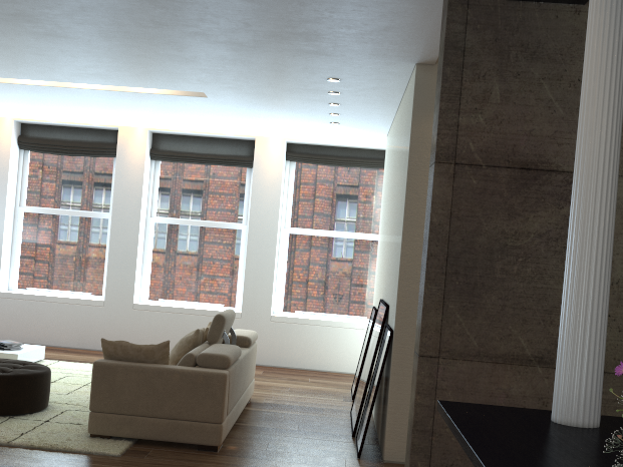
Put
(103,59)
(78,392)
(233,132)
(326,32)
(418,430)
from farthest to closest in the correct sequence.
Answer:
(233,132), (78,392), (103,59), (326,32), (418,430)

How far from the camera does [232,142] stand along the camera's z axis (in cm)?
1206

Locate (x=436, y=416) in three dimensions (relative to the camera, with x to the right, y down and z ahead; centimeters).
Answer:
(65, 95, 461)

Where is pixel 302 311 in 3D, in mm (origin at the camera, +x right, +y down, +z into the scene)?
(-124, 1053, 12015)

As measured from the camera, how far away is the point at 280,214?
1190cm

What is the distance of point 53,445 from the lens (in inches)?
241

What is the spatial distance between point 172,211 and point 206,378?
5948 mm

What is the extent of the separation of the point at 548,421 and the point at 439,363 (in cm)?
122

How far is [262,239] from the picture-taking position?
11724 mm

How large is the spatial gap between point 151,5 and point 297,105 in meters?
3.47

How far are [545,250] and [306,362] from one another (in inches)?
289

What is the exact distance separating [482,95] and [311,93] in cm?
379

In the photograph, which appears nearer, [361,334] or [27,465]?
[27,465]

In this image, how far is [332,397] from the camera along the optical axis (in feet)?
31.3

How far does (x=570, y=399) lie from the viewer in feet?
11.0

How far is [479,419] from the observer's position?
3323 millimetres

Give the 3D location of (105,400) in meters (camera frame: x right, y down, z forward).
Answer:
(-1.52, 1.23, 6.48)

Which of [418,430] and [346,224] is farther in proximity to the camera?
[346,224]

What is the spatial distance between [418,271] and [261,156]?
545 cm

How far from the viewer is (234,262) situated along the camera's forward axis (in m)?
12.1

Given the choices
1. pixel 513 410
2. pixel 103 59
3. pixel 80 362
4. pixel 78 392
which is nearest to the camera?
pixel 513 410

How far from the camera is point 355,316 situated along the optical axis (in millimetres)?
11996
